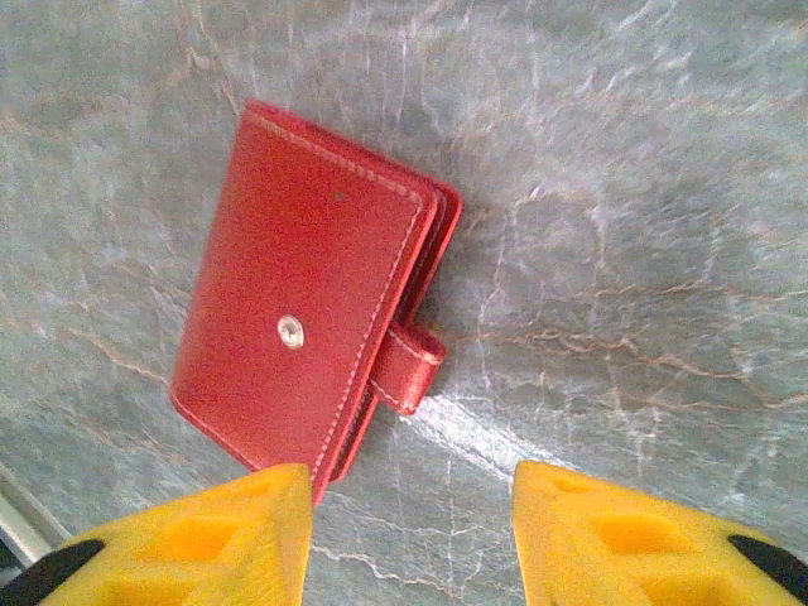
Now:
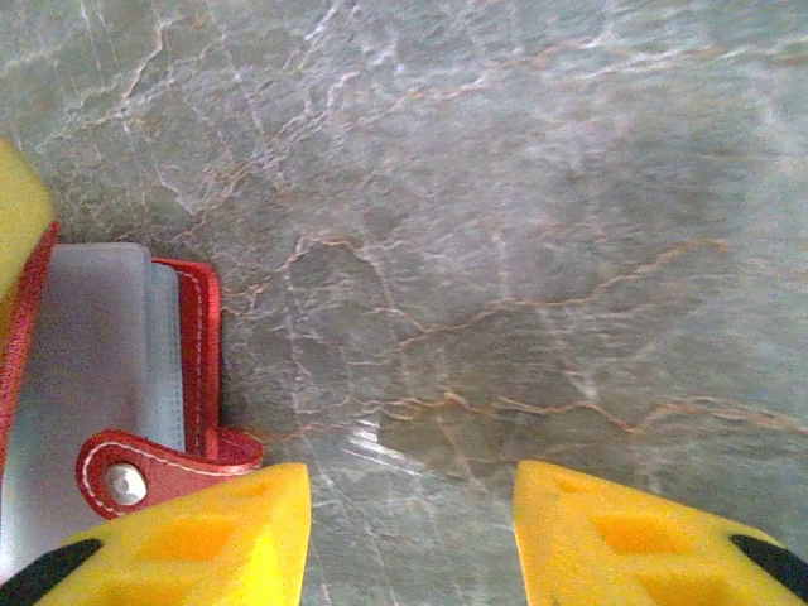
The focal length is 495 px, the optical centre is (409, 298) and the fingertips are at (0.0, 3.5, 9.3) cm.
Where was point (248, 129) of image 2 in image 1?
[524, 81]
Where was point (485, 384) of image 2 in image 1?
[659, 341]
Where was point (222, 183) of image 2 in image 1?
[482, 119]
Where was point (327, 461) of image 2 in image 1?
[493, 366]
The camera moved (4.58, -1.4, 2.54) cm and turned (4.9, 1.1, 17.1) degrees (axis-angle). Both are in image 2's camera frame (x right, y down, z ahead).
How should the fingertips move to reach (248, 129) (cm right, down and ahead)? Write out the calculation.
Same point in image 1: (524, 81)
Lens distortion: small
Corrected for the turn = (524, 81) rotated by (-4.9, -1.1, -17.1) degrees = (450, 108)
Shift in x = 450 - 248 = 202 px
Pixels from centre = 450 - 409 = 41 px
Depth = (focal length * move right - pixels from centre * move ahead) / shift = (495 * 4.58 - 41 * 2.54) / 202 = (2267.1 - 104.14) / 202 = 2162.96 / 202 = 10.7 cm
Right of the camera = (x - centre x) * depth / focal length = (248 - 409) * 10.7 / 495 = -3.5 cm
Down from the camera = (y - centre y) * depth / focal length = (129 - 298) * 10.7 / 495 = -3.7 cm
From the fingertips = (right, down, depth) - fingertips = (-3.5, -3.7, 10.7) - (0.0, 3.5, 9.3) = (-3.5, -7.2, 1.4) cm
Would closing now pinch that exact spot? no
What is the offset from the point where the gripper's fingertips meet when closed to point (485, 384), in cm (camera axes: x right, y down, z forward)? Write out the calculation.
Same point in image 1: (659, 341)
Lens distortion: small
Corrected for the turn = (659, 341) rotated by (-4.9, -1.1, -17.1) degrees = (656, 309)
Shift in x = 656 - 485 = 171 px
Pixels from centre = 656 - 409 = 247 px
Depth = (focal length * move right - pixels from centre * move ahead) / shift = (495 * 4.58 - 247 * 2.54) / 171 = (2267.1 - 627.38) / 171 = 1639.72 / 171 = 9.6 cm
Right of the camera = (x - centre x) * depth / focal length = (485 - 409) * 9.6 / 495 = 1.5 cm
Down from the camera = (y - centre y) * depth / focal length = (384 - 298) * 9.6 / 495 = 1.7 cm
From the fingertips = (right, down, depth) - fingertips = (1.5, 1.7, 9.6) - (0.0, 3.5, 9.3) = (1.5, -1.8, 0.3) cm
Would closing now pinch that exact spot? maybe
